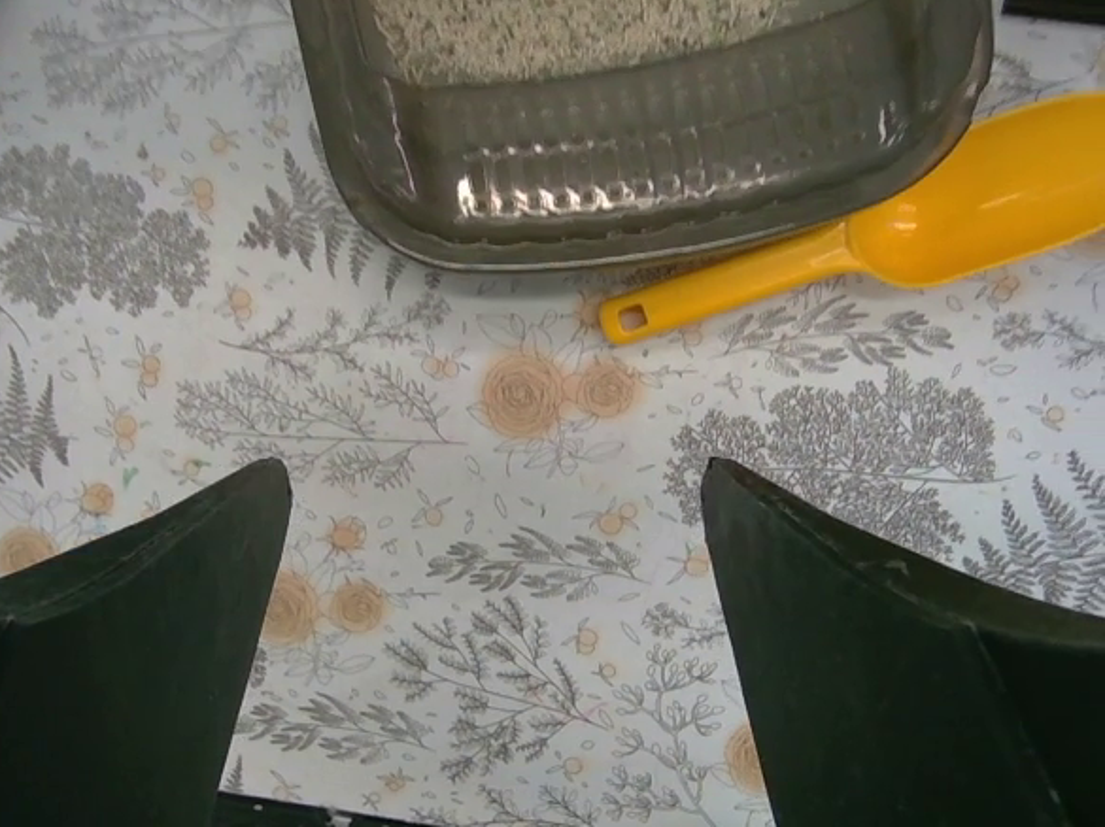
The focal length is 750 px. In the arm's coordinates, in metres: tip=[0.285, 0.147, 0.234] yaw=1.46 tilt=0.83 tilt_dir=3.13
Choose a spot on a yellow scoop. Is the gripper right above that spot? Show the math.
Yellow scoop: at (1015, 193)
Where the gripper would land: (552, 401)
Offset right in the picture ≈ 0.187 m
Offset up in the picture ≈ 0.087 m
Picture right, in the arm's axes = (cos(yaw), sin(yaw)) = (cos(1.46), sin(1.46)) = (0.111, 0.994)
Picture up, in the arm's axes = (-sin(yaw), cos(yaw)) = (-0.994, 0.111)
Move = offset right * picture right + offset up * picture up = 0.187 * (0.111, 0.994) + 0.087 * (-0.994, 0.111) = (-0.066, 0.196) m
Target = tip + move = (0.285, 0.147) + (-0.066, 0.196) = (0.219, 0.343) m
Length of the move = sqrt((-0.066)^2 + 0.196^2) = 0.207 m
Lined up (within 0.02 m)? 0.207 >= 0.02, so no
